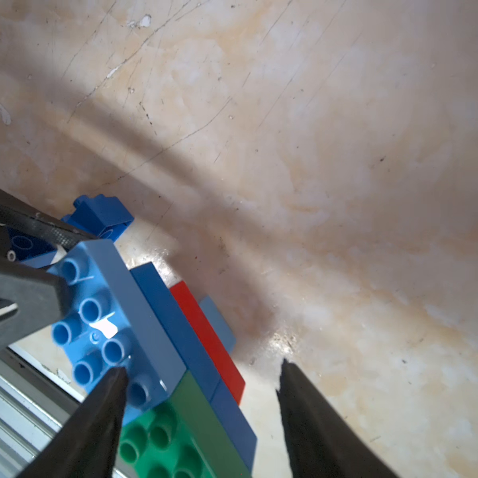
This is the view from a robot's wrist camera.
The up/down offset of the green brick at (175, 442) from the tool axis, in the gripper's own frame, is 0.018 m down.
The lateral correction needed for the light blue brick at (108, 299) is to the left.
Compared with the fingertips, the green brick at (175, 442) sits off to the side by 0.010 m to the left.
The light blue brick at (108, 299) is at a depth of 0.104 m.
